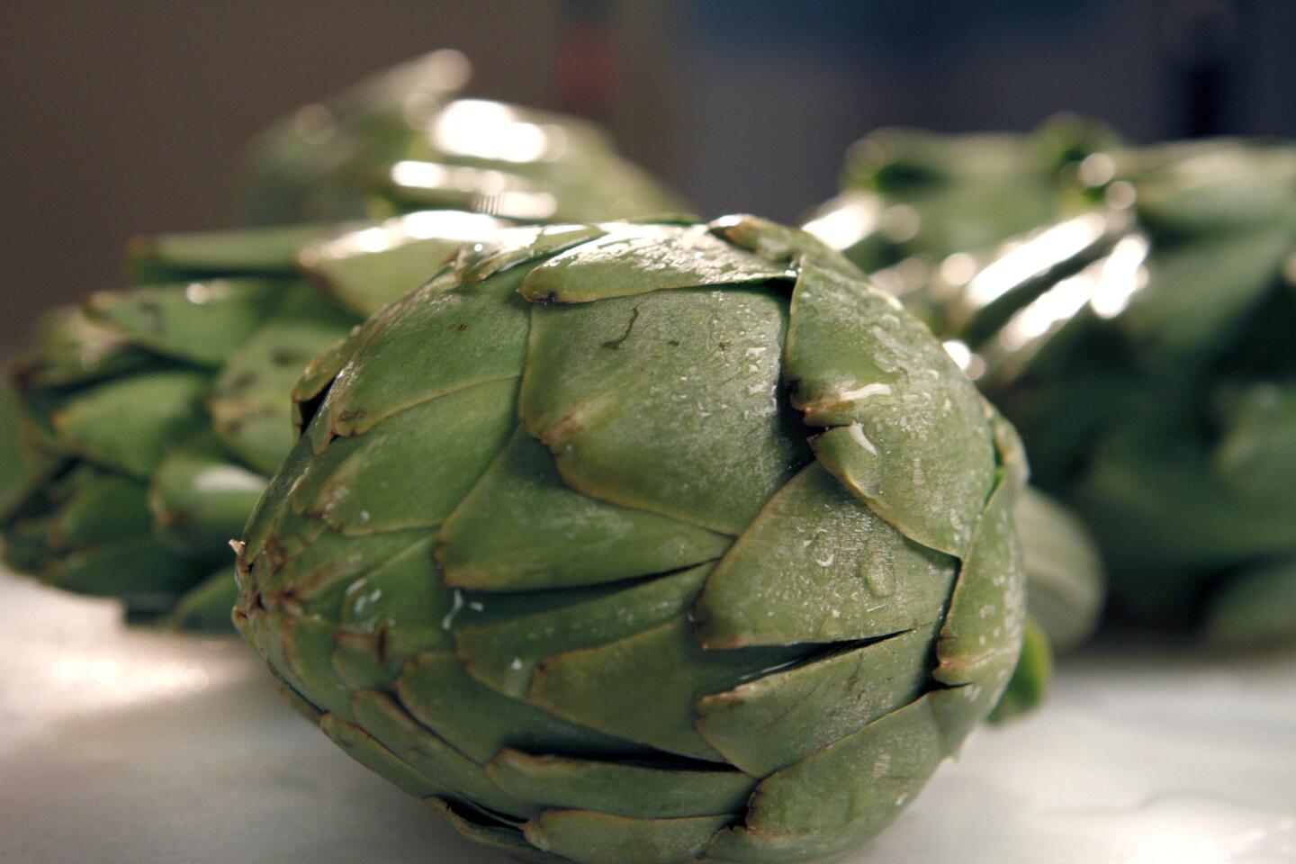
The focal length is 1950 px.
Which of the two, the blurred artichoke in background at 953,220 or point 913,575, is further from the camera?
The blurred artichoke in background at 953,220.
Relative to the camera, is point 1295,265 farther off than point 830,572? Reply YES or NO.
YES.
Measure the blurred artichoke in background at 953,220 to point 913,575, straight line.
12.3 cm.
Point 197,420 — depth?
25.0 cm.
